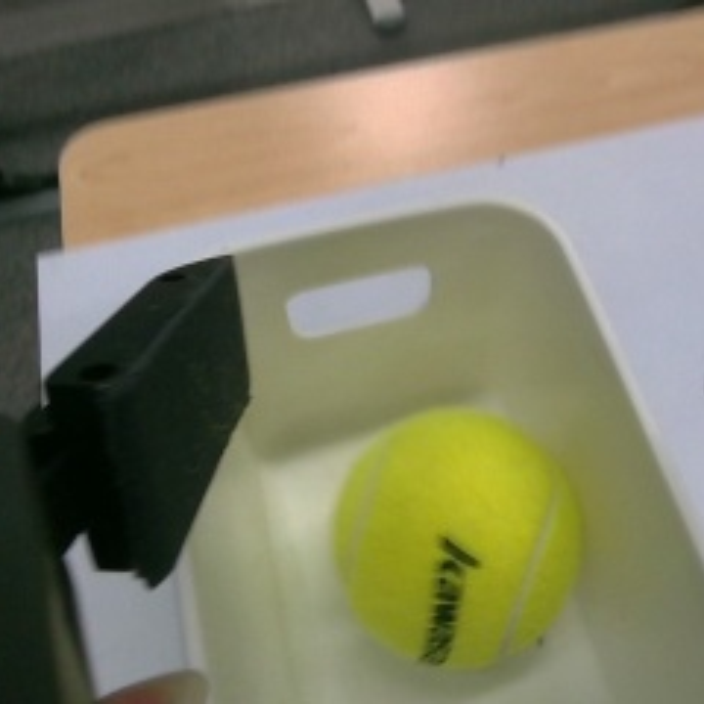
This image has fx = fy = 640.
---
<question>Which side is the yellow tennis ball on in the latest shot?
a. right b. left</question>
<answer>a</answer>
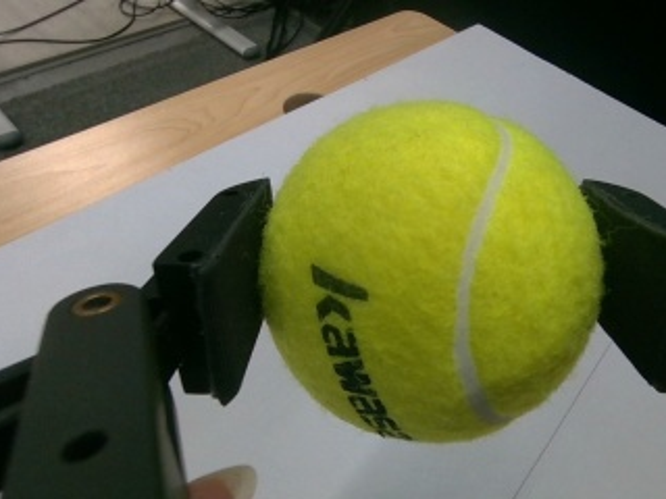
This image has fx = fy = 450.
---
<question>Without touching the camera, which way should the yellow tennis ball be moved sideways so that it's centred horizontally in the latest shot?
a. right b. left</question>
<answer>b</answer>
